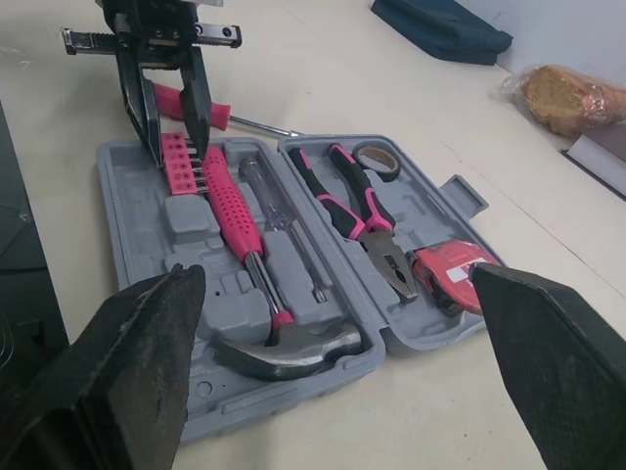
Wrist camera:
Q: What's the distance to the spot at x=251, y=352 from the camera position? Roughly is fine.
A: 0.18 metres
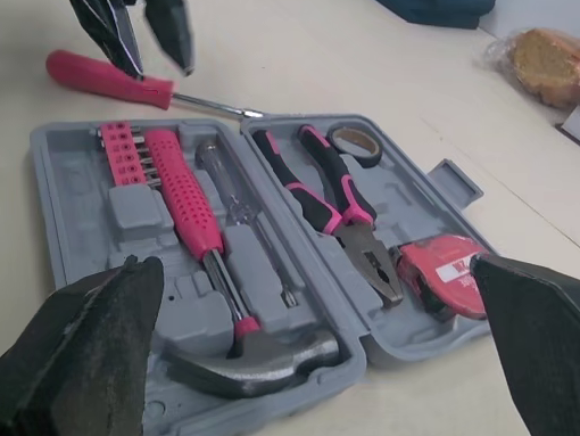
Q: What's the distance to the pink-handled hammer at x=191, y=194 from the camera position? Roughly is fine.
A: 0.24 metres
